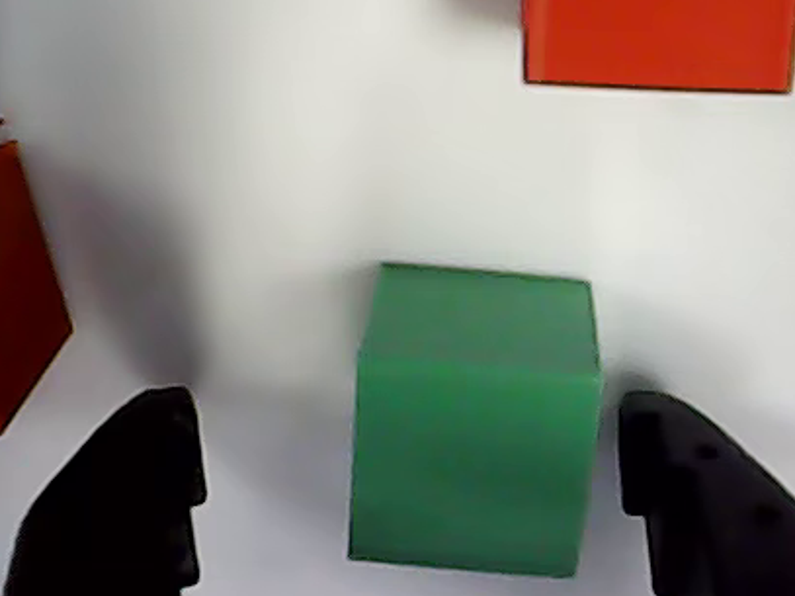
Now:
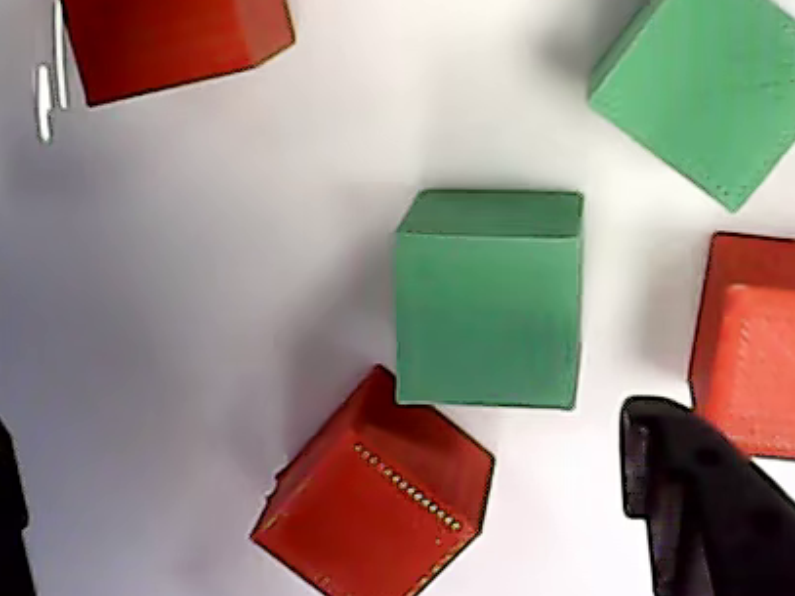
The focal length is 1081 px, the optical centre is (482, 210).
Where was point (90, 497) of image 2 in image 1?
out of view
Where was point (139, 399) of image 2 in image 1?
out of view
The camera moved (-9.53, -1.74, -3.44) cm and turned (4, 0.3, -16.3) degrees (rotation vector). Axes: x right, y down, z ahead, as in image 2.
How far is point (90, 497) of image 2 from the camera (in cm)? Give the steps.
In image 1: out of view, so can't triangulate
Estimated depth ≈ 15.2 cm
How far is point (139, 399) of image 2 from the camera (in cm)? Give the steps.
In image 1: out of view, so can't triangulate
Estimated depth ≈ 14.8 cm
